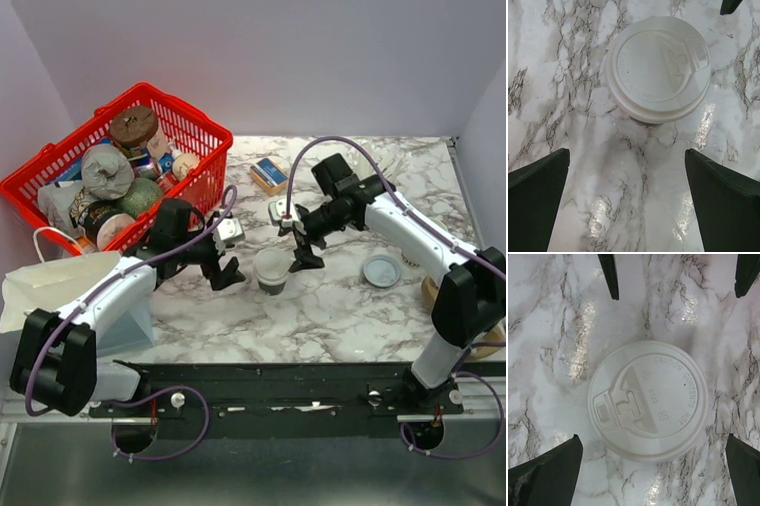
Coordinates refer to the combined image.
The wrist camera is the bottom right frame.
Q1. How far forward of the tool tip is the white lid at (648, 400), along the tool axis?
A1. 3.9 centimetres

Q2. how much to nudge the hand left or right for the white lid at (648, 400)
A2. 0.4 centimetres to the left

